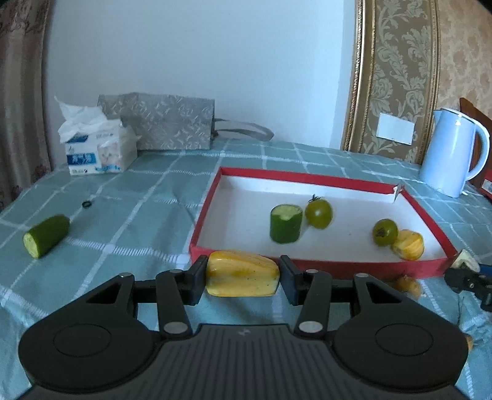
1. Which border of the image, right or left, is farther from the grey patterned paper bag seen at (168,121)?
right
2. Would a negative result for the width of the cucumber stub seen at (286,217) minus the width of the tissue box seen at (110,150) indicate a calculation mistake?
no
3. If you need the shorter item, which of the tissue box seen at (110,150) or the cucumber stub should you not choose?
the tissue box
